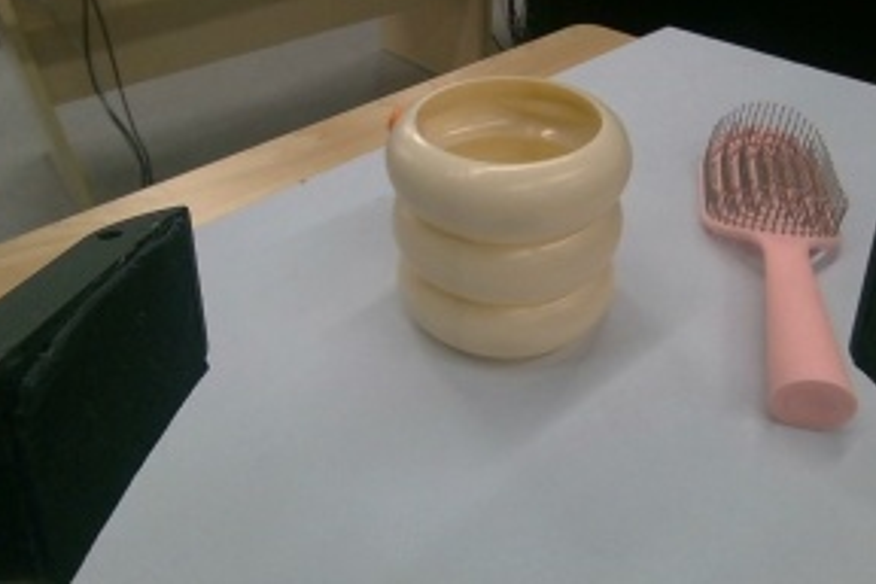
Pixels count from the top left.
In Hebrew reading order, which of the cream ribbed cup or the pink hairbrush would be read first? the pink hairbrush
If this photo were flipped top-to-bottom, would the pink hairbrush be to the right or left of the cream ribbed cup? right
